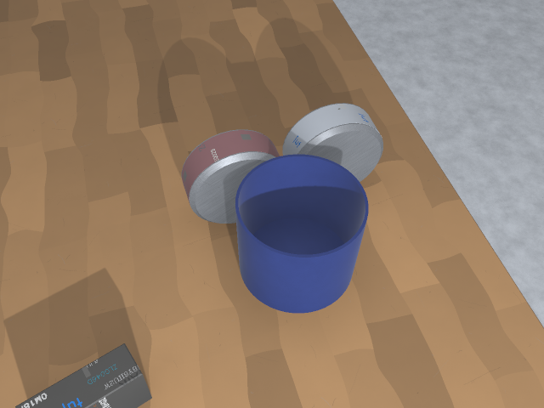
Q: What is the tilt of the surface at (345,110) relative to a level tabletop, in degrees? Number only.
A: 11
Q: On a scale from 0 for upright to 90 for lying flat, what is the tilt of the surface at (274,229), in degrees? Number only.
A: 90
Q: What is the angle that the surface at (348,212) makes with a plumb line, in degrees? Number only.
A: 1
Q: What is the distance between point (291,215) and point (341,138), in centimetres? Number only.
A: 8
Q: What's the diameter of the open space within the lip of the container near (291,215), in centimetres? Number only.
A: 9
